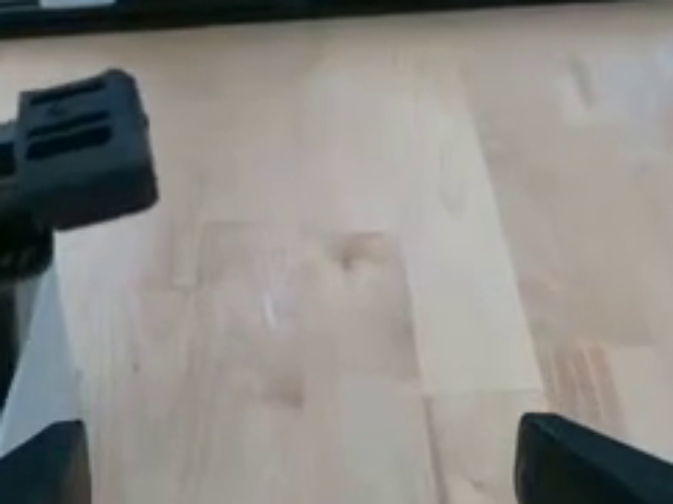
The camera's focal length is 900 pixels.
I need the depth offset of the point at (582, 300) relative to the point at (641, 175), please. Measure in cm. -6.1
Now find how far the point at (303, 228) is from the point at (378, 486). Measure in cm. 14.6
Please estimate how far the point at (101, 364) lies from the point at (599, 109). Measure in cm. 30.1
